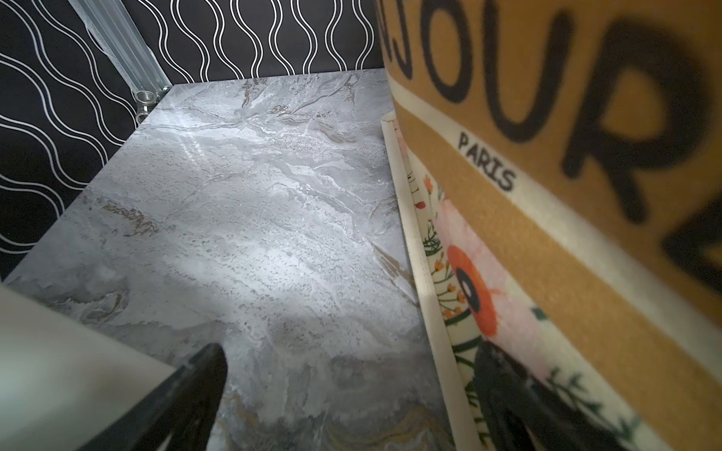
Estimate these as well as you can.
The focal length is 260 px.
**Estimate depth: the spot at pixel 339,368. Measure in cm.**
14 centimeters

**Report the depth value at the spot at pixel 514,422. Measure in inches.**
3 inches

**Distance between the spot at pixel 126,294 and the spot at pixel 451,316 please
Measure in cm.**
21 centimeters

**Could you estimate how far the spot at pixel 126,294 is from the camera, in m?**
0.17 meters

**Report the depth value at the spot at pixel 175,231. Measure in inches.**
8 inches

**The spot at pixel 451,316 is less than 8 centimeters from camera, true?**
no

